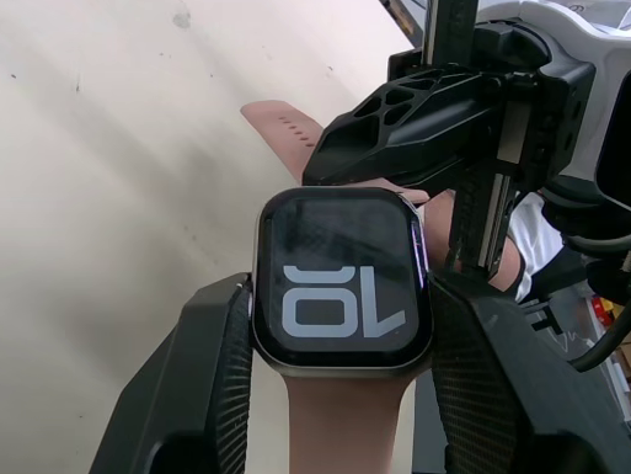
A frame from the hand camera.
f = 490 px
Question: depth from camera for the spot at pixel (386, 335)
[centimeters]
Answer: roughly 8.9 cm

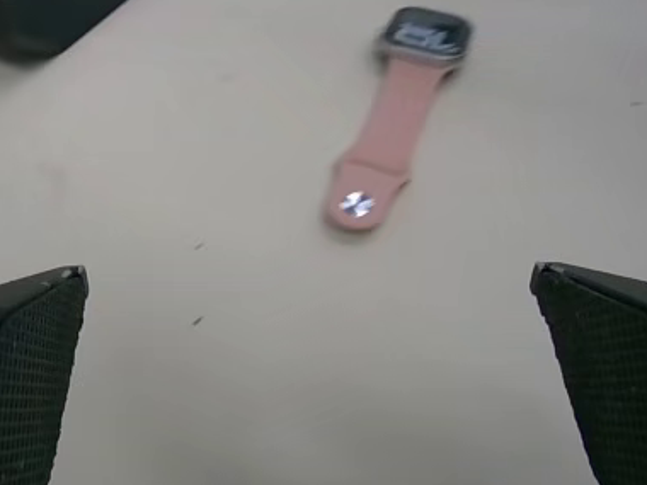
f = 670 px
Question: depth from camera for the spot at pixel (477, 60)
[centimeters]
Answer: roughly 29.0 cm

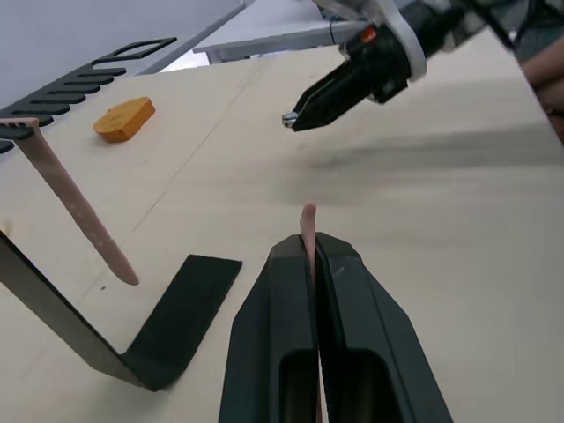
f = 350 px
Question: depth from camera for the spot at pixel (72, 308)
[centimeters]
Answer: roughly 15.6 cm

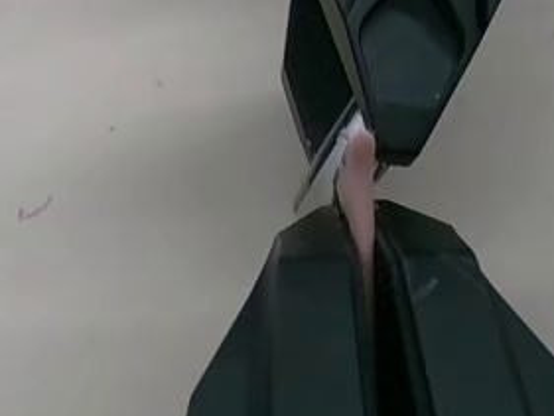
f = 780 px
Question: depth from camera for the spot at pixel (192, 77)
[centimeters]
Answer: roughly 25.1 cm

